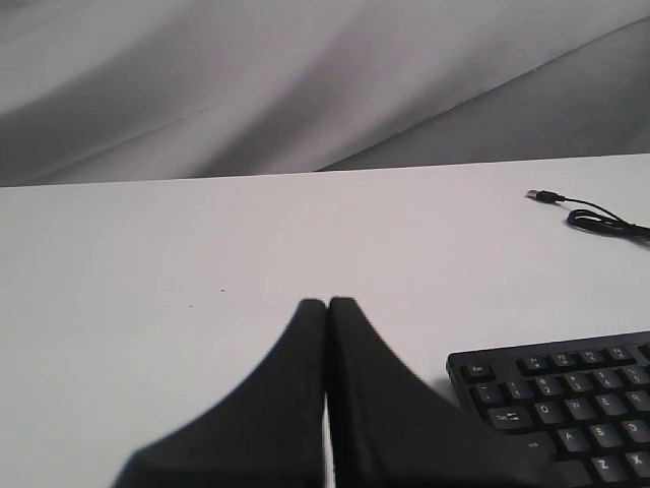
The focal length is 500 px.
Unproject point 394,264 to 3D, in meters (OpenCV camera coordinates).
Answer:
(0.067, 0.041, 0.468)

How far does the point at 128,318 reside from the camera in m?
0.421

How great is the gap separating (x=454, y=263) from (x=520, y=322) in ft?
0.277

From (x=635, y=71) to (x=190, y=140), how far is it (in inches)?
27.46

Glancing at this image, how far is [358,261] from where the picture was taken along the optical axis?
0.473 meters

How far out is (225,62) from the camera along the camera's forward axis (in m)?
0.703

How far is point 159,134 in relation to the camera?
2.529ft

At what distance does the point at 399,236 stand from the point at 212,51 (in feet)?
1.259

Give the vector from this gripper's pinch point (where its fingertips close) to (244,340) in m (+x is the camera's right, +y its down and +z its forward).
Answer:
(-0.064, 0.062, 0.278)

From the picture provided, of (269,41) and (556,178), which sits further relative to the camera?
(269,41)

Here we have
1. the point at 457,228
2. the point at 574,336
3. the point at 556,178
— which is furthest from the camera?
the point at 556,178

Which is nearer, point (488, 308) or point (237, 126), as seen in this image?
point (488, 308)

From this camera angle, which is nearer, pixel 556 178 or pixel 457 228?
pixel 457 228

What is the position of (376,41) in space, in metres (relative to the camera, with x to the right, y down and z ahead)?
(0.075, -0.256, 0.713)

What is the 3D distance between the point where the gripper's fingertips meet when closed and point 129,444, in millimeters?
270

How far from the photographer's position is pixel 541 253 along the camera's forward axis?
0.475 meters

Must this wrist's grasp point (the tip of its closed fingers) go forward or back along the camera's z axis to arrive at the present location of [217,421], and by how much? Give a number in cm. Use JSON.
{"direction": "back", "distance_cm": 5.6}

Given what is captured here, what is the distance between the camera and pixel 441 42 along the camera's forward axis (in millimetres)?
724

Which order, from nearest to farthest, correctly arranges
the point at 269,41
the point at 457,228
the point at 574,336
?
the point at 574,336
the point at 457,228
the point at 269,41

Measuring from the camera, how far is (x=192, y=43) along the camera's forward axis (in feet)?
2.218

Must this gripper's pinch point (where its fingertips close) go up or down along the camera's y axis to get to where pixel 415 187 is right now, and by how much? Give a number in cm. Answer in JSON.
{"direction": "up", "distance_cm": 7.1}

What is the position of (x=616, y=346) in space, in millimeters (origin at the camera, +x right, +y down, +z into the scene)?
(196, 83, 338)

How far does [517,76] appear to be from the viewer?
777 mm

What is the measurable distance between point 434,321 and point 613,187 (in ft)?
1.044

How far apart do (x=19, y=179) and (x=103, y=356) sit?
1.753 ft

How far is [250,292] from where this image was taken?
1.457 feet

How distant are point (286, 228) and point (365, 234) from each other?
0.272 ft
